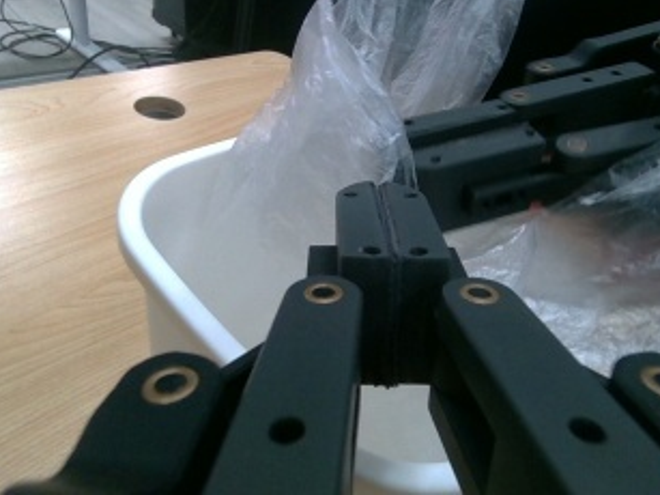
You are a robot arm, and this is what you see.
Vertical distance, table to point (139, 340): 0.0 inches
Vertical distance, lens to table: 9.5 inches
